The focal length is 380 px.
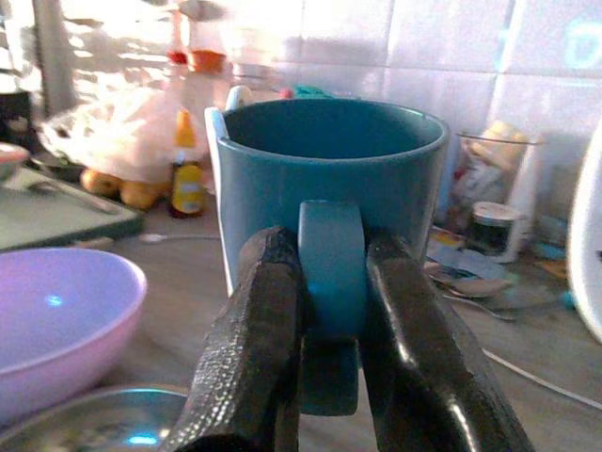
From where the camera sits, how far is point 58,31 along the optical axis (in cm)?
99.3

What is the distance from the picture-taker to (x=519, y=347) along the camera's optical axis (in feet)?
1.02

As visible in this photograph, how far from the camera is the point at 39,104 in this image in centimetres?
100.1

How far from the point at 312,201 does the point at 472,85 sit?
54.0 cm

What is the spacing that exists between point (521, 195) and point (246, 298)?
0.50 metres

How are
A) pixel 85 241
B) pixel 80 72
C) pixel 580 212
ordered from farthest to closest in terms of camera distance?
1. pixel 80 72
2. pixel 85 241
3. pixel 580 212

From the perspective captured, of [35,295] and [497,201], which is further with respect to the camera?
[497,201]

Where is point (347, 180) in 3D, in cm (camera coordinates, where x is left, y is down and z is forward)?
(-1.1, -1.0, 9.0)

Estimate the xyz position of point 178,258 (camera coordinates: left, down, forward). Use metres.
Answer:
(0.134, 0.040, 0.415)

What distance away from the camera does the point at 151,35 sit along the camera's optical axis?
85.3 cm

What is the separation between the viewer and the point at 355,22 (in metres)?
0.62

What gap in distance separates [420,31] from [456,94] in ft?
0.36

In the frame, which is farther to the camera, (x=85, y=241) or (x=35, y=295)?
(x=85, y=241)

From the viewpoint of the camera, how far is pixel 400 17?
0.58 m

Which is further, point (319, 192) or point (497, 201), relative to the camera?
point (497, 201)

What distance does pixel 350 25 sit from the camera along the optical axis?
0.62m

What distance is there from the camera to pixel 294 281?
6.9cm

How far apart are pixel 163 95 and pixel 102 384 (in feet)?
1.43

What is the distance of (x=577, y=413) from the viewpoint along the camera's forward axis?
25.0 cm

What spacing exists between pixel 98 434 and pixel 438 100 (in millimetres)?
565

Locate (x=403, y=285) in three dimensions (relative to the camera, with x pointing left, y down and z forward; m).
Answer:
(-0.018, 0.011, 0.066)

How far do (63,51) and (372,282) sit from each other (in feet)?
4.05

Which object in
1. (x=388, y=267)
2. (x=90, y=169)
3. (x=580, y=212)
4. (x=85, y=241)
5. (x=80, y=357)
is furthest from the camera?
(x=90, y=169)
